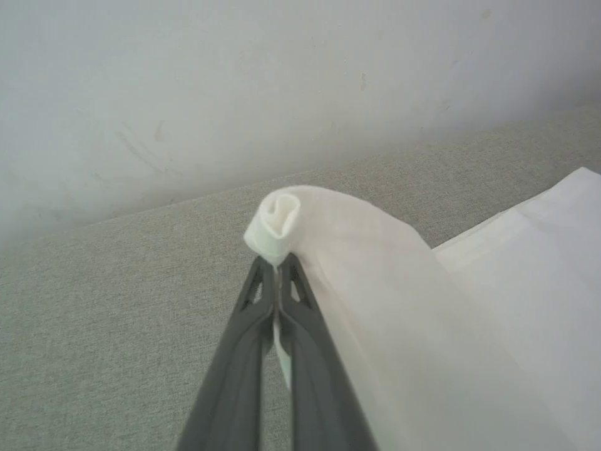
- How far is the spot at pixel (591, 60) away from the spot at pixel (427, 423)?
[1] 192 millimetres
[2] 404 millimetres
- 2
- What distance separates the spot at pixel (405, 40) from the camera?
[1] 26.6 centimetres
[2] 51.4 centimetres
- 1
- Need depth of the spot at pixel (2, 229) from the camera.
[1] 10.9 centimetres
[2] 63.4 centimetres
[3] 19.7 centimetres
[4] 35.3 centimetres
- 4
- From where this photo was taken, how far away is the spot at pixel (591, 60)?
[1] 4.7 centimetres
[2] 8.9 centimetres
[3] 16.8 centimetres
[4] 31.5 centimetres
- 4
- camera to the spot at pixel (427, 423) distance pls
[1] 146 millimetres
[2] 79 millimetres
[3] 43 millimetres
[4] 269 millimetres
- 1
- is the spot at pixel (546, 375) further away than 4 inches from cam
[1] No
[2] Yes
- 2
